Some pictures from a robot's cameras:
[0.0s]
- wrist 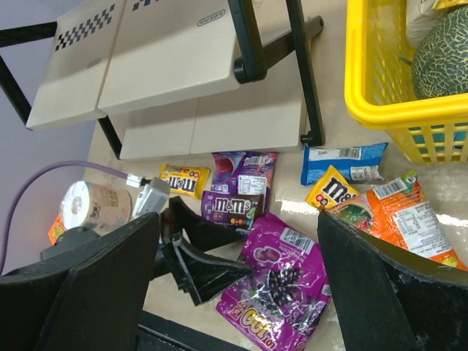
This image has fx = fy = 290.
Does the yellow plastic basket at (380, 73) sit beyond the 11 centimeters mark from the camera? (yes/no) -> yes
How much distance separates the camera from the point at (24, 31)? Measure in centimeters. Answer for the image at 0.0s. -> approx. 53.5 centimeters
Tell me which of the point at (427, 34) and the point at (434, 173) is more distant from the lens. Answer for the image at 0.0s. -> the point at (434, 173)
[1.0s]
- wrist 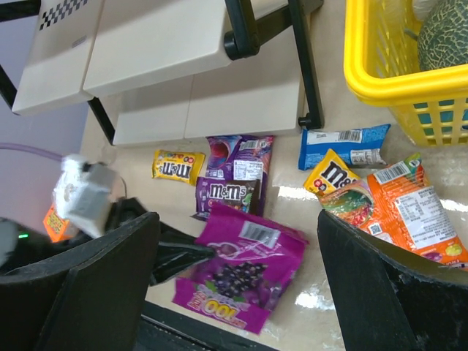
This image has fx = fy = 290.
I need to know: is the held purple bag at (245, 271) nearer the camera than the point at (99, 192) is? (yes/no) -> no
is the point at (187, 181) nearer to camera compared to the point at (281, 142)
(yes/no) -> no
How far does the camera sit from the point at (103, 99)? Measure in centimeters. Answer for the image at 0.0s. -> approx. 40.3 centimeters
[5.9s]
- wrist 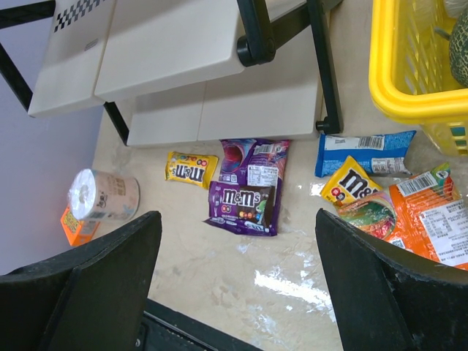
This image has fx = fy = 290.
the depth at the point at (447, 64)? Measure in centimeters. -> approx. 32.5 centimeters
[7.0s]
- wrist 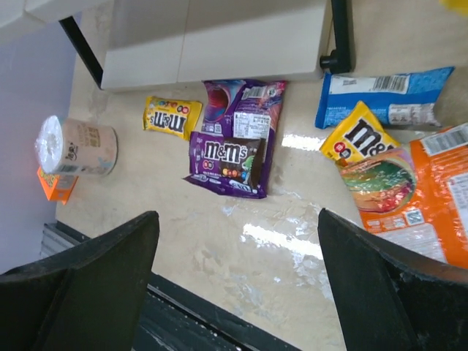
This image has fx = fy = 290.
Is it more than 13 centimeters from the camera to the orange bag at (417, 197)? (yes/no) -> yes
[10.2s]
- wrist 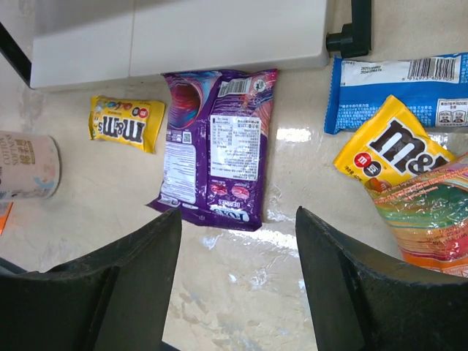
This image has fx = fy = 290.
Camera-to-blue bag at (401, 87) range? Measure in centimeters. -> approx. 20.5 centimeters
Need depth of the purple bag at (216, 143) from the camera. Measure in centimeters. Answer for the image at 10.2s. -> approx. 27.8 centimeters
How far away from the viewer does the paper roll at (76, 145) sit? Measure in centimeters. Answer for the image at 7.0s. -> approx. 51.6 centimeters
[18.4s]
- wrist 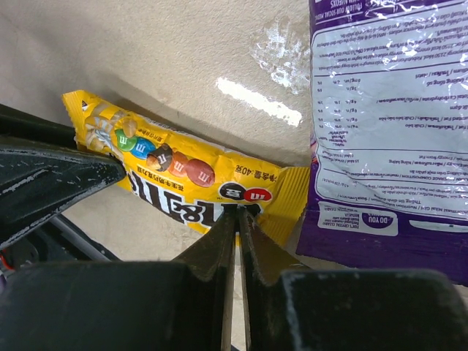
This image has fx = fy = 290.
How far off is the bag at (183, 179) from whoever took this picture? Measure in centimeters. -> approx. 13.2 centimeters
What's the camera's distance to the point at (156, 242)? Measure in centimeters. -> approx. 20.0 centimeters
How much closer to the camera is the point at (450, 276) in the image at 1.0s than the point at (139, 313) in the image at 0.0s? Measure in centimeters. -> 5.7 centimeters
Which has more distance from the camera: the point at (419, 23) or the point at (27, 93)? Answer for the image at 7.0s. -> the point at (27, 93)
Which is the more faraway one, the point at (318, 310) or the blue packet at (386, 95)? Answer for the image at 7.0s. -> the point at (318, 310)
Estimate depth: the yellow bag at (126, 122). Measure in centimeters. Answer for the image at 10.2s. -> approx. 35.1 centimeters
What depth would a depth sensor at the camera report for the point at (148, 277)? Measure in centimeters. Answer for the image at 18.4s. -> approx. 3.3 centimeters
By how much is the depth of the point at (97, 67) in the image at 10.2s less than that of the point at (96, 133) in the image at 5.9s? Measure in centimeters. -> 47.3 centimeters
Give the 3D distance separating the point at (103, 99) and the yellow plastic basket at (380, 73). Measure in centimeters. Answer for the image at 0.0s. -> approx. 35.2 centimeters
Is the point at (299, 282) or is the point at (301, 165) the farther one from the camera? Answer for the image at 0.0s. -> the point at (301, 165)
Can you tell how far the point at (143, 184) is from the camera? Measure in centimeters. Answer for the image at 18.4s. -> approx. 14.6 centimeters
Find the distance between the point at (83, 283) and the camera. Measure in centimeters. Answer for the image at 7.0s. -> approx. 7.6 centimeters
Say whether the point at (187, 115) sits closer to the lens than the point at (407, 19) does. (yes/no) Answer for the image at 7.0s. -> no
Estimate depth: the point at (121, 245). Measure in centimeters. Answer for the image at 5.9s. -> approx. 9.8 centimeters
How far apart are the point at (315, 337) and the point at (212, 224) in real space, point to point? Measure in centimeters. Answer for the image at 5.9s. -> approx. 22.5 centimeters
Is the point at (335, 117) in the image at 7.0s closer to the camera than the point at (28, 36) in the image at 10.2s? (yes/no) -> yes
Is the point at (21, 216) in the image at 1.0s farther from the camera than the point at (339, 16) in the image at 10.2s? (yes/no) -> yes
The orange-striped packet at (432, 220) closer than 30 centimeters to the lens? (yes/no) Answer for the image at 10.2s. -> yes
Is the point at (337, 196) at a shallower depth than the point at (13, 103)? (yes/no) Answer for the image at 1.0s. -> yes
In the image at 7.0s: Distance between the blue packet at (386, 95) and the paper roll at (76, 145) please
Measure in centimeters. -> approx. 49.8 centimeters
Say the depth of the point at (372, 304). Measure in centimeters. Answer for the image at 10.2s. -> approx. 6.3 centimeters
